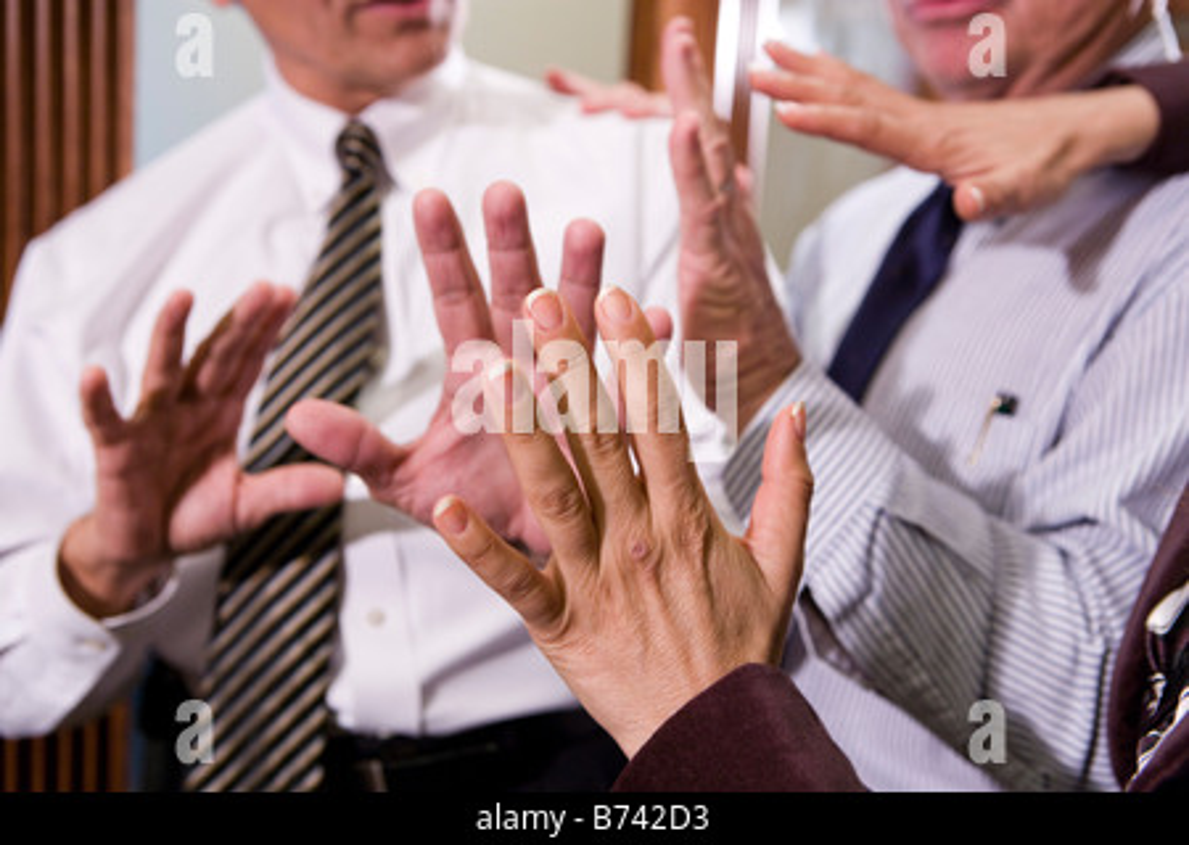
Camera distance of the striped necktie seen at (297,545)? Answer in a sentence. Answer: Looking through the camera, the striped necktie seen at (297,545) is about 1052 millimetres away.
Quick one: depth of the dark jacket sleeve seen at (743,743)? Answer in a sentence. Answer: The camera is separated from the dark jacket sleeve seen at (743,743) by 747 millimetres.
The shirt collar seen at (381,117) is how far from the camera? Answer in a sentence. Answer: The shirt collar seen at (381,117) appears at a camera distance of 1064 millimetres.
